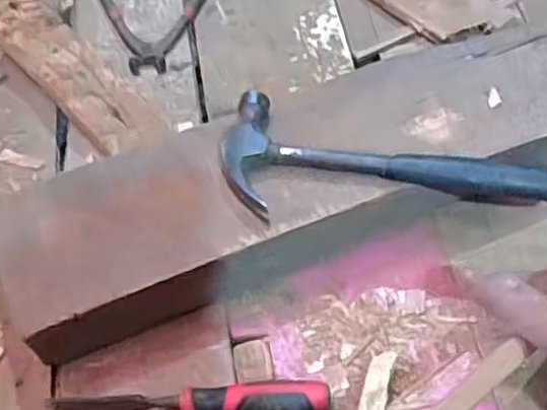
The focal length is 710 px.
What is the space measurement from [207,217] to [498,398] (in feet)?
0.986

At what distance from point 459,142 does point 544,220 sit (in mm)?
132

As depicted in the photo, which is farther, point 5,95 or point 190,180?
point 5,95

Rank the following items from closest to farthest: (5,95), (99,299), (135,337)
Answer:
(99,299)
(135,337)
(5,95)

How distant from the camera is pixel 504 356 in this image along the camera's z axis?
1.713 feet

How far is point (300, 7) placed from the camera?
2.921ft

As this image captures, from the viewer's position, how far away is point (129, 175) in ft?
2.161

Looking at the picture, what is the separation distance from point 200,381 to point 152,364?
0.047 metres

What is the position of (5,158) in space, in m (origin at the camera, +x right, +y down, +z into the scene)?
(-0.292, -0.050, 0.794)

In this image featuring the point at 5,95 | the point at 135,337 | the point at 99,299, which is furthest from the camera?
the point at 5,95

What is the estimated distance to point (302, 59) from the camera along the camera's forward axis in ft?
2.747

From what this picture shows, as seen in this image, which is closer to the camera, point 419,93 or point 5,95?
point 419,93

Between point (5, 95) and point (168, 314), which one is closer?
point (168, 314)

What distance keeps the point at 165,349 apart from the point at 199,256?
0.104 metres

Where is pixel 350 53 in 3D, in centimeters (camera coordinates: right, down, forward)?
(9.2, -18.1, 84.5)

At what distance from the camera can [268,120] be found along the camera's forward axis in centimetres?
66.9

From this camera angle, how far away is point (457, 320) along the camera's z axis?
65.4cm

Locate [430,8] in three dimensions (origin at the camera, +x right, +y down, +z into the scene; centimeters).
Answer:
(18.9, -23.6, 84.9)

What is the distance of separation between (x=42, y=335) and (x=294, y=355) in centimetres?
21.9

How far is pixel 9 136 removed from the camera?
808 mm

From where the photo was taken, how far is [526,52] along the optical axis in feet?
2.292

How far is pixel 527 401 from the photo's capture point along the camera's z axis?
2.008ft

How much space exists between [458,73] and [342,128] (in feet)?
0.436
